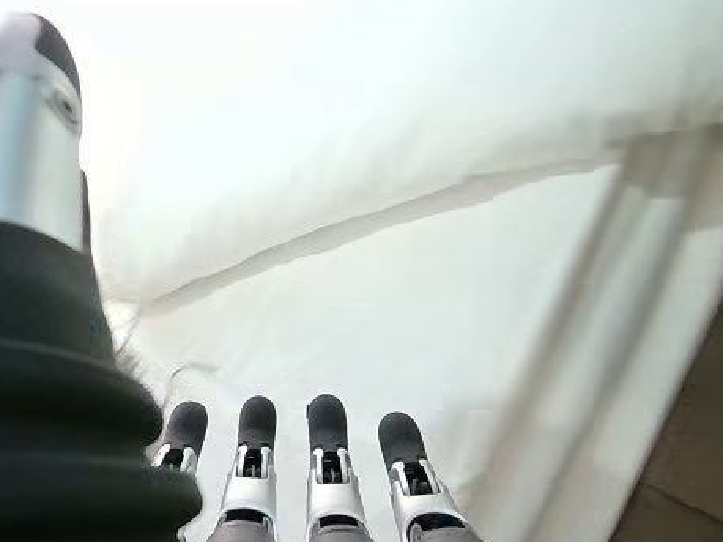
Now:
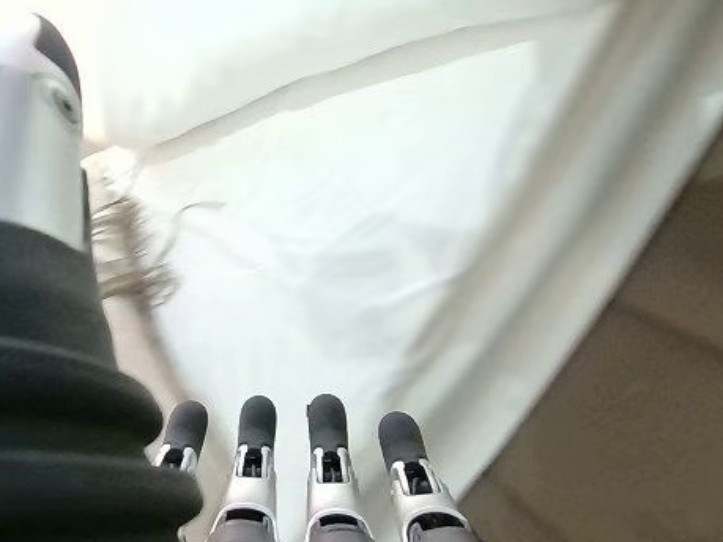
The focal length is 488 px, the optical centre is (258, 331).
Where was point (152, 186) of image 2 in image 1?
[150, 339]
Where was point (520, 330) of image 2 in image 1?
[553, 523]
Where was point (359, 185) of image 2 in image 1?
[357, 359]
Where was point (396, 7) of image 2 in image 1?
[374, 201]
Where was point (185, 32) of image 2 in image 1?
[180, 211]
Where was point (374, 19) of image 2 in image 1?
[355, 210]
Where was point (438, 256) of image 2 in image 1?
[451, 446]
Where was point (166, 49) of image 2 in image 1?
[163, 224]
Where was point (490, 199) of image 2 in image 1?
[497, 389]
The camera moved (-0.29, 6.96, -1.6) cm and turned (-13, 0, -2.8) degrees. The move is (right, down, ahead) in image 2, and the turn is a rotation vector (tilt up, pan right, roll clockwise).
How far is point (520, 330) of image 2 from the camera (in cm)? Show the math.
In image 1: (553, 523)
Lens distortion: too large to triangulate
Estimated depth ≈ 43.6 cm
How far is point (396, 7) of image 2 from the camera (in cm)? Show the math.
In image 1: (374, 201)
Lens distortion: too large to triangulate
Estimated depth ≈ 46.3 cm
